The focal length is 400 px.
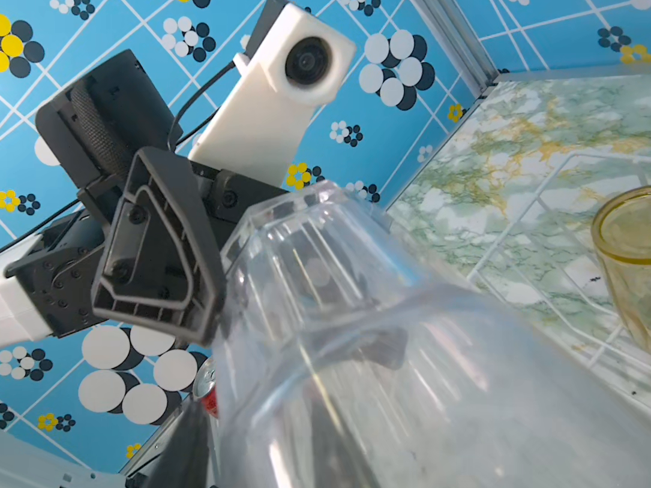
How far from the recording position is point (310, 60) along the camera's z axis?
17.1 centimetres

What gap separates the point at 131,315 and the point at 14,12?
595 millimetres

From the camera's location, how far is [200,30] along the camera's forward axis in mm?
572

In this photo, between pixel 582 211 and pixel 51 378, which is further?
pixel 51 378

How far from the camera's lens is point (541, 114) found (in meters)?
0.596

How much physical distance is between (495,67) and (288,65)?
70.0 cm

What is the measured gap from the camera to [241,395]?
3.68 inches

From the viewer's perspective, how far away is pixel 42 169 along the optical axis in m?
0.545

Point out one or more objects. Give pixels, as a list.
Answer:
- clear tumbler [428,371]

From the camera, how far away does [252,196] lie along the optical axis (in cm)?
18.1

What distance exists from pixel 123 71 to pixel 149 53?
0.417m

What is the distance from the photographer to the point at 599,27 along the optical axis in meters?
0.564

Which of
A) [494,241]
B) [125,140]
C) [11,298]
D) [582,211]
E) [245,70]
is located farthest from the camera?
[494,241]

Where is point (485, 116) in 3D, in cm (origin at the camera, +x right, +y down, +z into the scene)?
(25.0, -19.5, 67.7)

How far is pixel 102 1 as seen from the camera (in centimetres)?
50.8

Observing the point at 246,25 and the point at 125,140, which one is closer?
the point at 125,140

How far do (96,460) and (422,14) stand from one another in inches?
37.27

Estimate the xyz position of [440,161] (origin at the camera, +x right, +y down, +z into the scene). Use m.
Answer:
(0.181, -0.129, 0.683)
